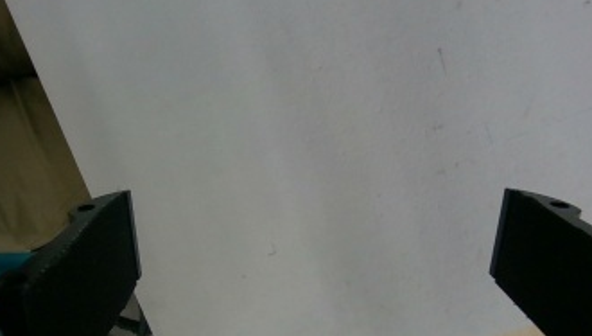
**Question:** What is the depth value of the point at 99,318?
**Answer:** About 77 mm.

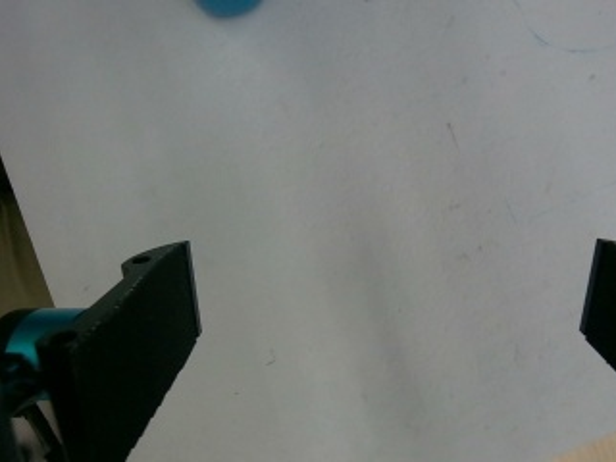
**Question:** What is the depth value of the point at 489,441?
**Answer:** About 216 mm.

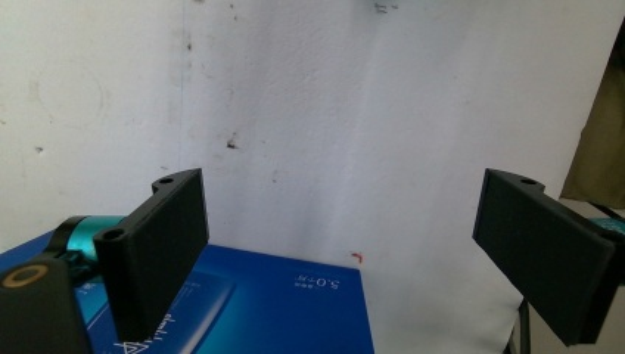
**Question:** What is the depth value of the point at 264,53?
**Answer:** About 226 mm.

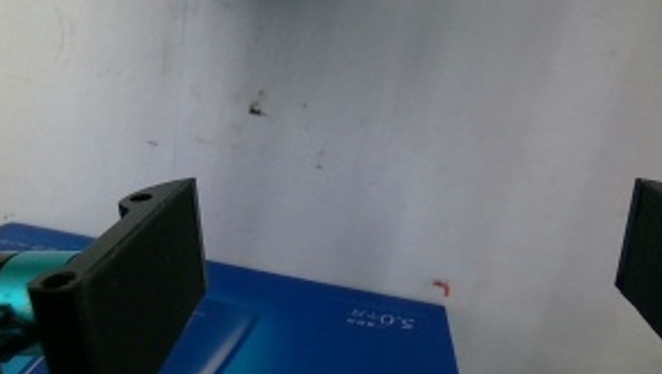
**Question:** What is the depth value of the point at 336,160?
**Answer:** About 253 mm.

